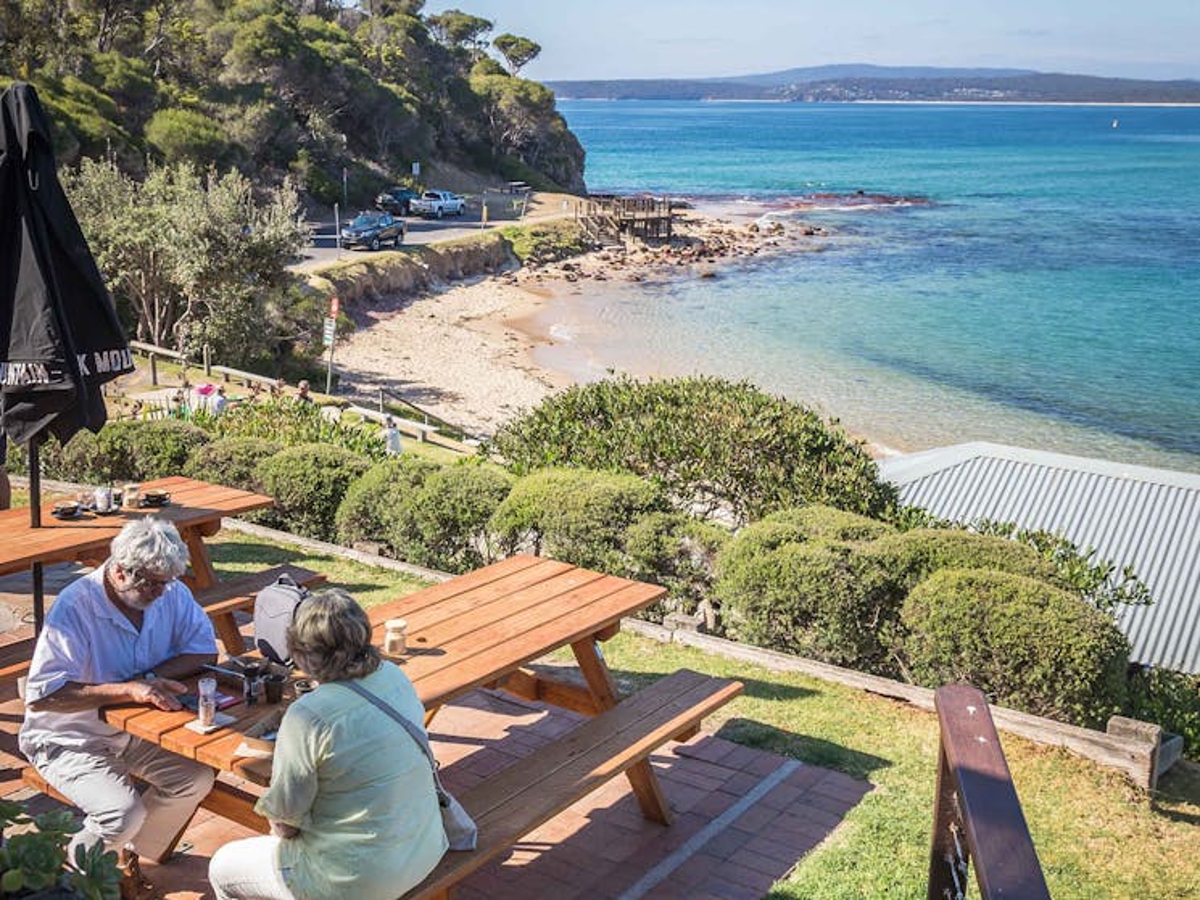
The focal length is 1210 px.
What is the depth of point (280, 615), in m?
4.680
